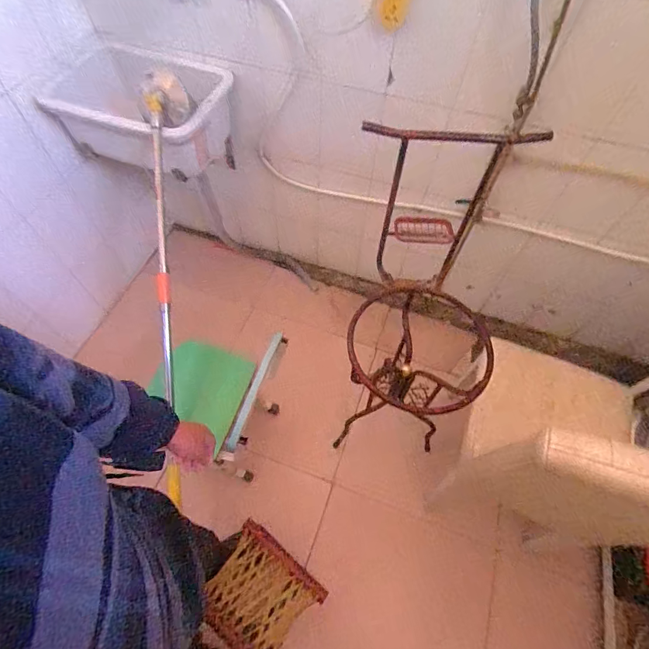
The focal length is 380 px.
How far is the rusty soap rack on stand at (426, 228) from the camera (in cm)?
103.6
